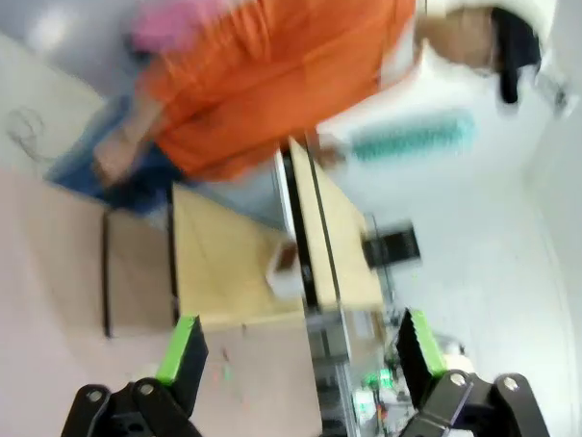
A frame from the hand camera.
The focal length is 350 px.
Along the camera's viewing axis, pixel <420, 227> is 4.14 m out.
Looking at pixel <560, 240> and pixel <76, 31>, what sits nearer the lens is pixel <76, 31>.
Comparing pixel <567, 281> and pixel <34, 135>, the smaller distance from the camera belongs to pixel <34, 135>.
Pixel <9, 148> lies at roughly 1.03 m from the camera.
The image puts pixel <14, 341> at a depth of 0.31 m.
